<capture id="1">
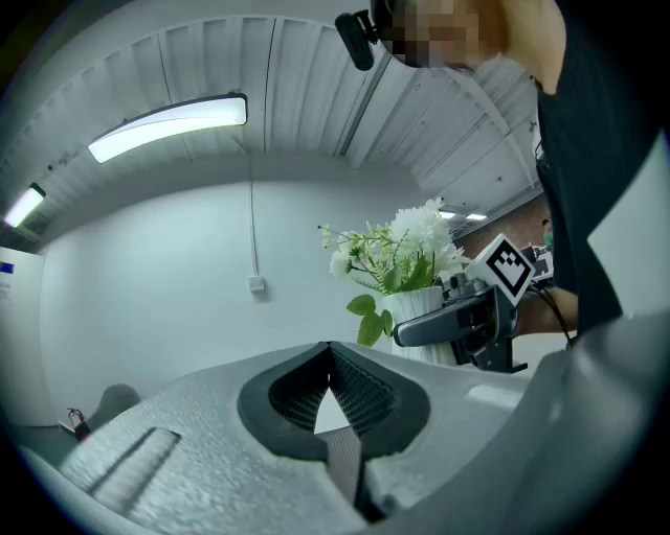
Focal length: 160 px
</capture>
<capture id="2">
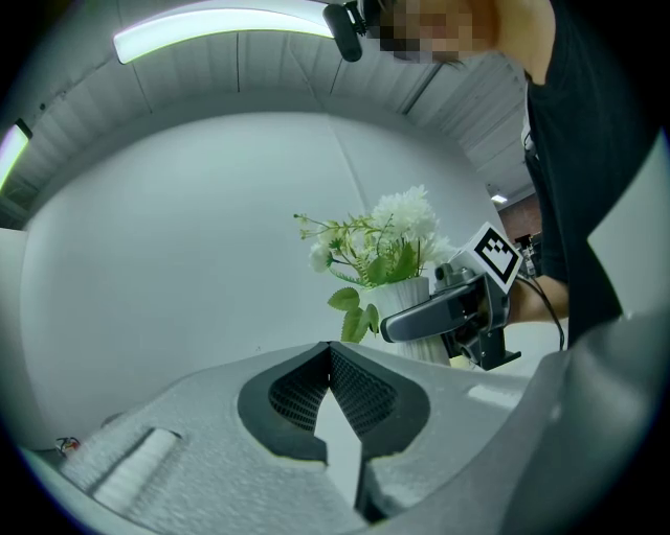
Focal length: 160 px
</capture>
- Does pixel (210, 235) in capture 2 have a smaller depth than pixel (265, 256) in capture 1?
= Yes
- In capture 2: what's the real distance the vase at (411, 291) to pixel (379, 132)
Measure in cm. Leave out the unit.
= 69.2
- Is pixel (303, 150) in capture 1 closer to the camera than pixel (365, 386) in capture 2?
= No
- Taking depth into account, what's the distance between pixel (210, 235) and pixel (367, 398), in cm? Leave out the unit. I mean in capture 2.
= 47.1
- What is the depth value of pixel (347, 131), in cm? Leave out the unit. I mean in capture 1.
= 132.7
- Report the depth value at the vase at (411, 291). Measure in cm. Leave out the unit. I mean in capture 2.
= 15.6
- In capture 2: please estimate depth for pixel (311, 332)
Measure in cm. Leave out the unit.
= 35.5
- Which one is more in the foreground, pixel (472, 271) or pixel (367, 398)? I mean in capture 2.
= pixel (367, 398)
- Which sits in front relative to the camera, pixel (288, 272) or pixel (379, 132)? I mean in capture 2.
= pixel (288, 272)
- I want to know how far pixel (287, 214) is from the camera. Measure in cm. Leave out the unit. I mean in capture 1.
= 116.1
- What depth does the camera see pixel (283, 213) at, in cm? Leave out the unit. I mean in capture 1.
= 115.3
